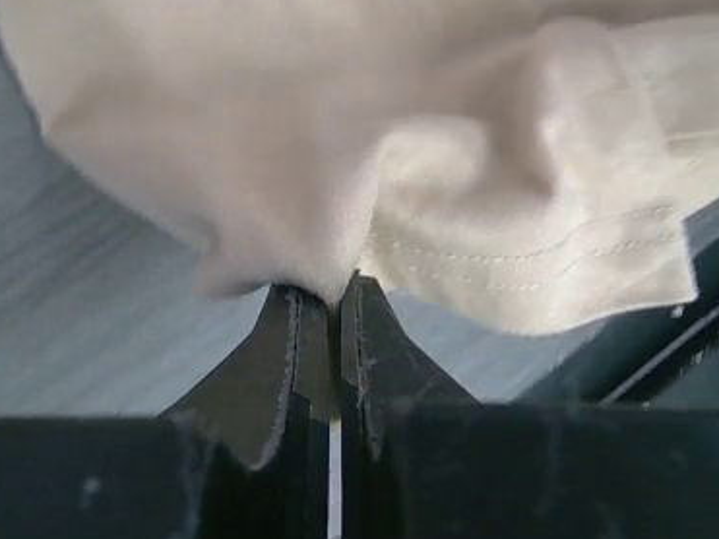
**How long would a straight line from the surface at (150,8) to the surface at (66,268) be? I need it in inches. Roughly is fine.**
3 in

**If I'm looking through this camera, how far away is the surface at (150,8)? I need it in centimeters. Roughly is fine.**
17 cm

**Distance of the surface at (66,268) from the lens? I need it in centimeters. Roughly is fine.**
20 cm

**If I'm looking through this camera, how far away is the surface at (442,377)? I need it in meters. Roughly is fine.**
0.09 m

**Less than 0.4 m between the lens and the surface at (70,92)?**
yes

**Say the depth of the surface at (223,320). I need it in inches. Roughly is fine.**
9 in

